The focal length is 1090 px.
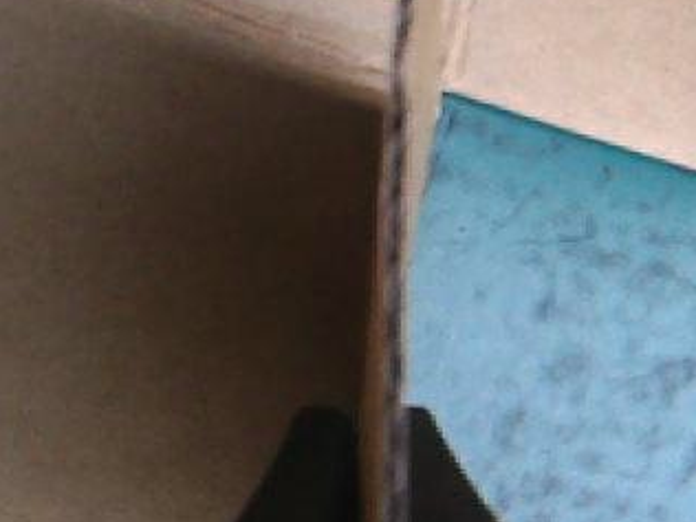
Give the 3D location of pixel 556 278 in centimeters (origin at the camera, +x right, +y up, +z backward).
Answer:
(3.2, -0.3, -16.7)

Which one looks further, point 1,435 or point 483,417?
point 483,417

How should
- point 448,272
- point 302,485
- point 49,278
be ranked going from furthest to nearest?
point 448,272
point 49,278
point 302,485

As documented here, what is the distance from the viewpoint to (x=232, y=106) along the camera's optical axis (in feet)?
0.472

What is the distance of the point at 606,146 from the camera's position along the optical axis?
0.552 feet

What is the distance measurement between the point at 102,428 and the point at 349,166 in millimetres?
48

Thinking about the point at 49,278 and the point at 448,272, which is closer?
the point at 49,278

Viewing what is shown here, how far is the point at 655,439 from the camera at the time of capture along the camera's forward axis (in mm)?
179

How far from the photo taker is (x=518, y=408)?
16.7 cm

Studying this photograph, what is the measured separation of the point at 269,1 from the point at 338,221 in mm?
32

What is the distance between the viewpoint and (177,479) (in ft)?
0.484

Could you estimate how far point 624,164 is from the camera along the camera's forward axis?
0.558ft

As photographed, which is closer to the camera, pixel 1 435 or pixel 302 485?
pixel 302 485

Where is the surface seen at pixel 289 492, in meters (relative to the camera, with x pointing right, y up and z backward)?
(-0.005, -0.021, -0.099)

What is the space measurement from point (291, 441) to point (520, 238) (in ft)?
0.220

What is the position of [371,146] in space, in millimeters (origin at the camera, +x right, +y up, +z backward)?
(3, 16, -152)

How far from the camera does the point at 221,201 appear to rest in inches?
5.70

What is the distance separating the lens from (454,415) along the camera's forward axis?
0.163 m

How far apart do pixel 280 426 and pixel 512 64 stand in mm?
62

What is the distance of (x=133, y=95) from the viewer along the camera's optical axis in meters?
0.139

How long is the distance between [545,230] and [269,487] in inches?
3.13

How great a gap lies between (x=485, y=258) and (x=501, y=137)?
1.8cm

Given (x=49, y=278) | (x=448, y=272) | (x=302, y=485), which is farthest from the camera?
(x=448, y=272)
